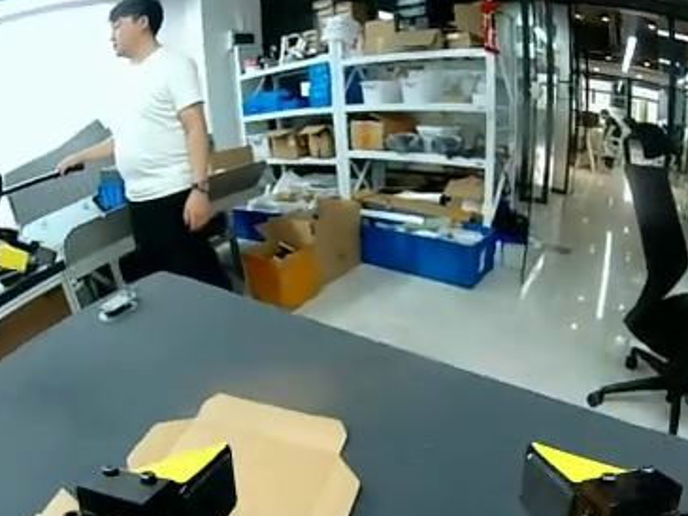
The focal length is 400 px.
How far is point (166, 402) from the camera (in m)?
0.46
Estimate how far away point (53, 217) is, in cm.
185.2
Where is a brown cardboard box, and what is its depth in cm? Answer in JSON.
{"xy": [279, 268], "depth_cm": 203.8}
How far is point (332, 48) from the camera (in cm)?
238.7
